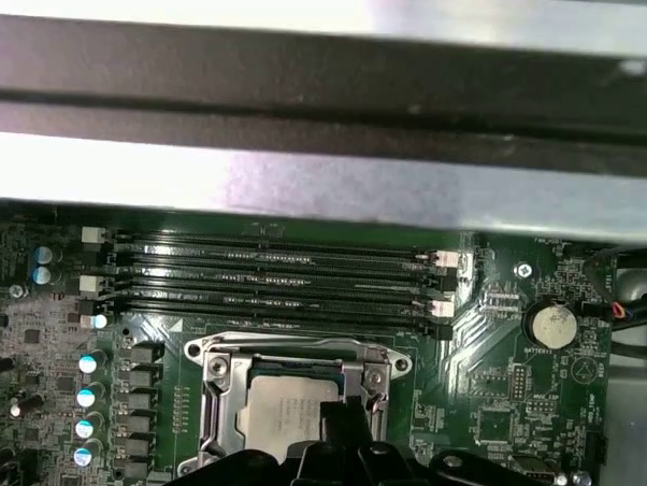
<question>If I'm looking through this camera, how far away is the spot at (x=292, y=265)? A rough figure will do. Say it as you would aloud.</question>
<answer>Nineteen centimetres.</answer>
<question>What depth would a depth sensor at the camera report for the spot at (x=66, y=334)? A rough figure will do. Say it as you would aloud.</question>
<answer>Nineteen centimetres.</answer>
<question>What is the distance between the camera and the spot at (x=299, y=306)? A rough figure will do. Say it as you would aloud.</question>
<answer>Nineteen centimetres.</answer>
